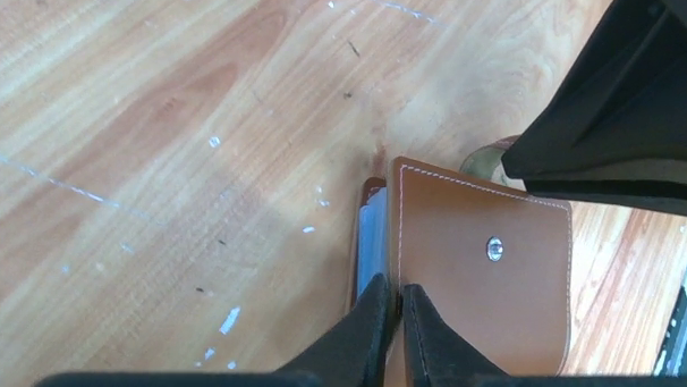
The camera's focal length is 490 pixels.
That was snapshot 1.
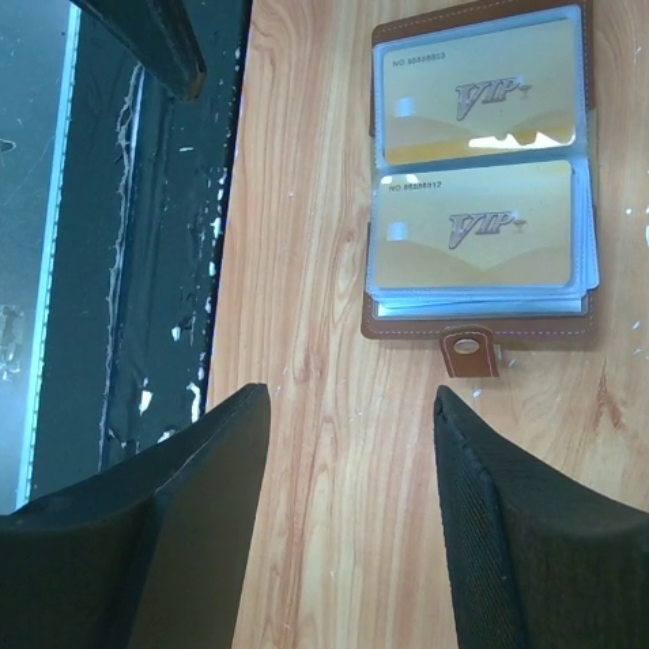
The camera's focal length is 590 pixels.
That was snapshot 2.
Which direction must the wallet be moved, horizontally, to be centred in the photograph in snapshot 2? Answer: Left.
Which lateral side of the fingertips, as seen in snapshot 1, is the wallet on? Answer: Right.
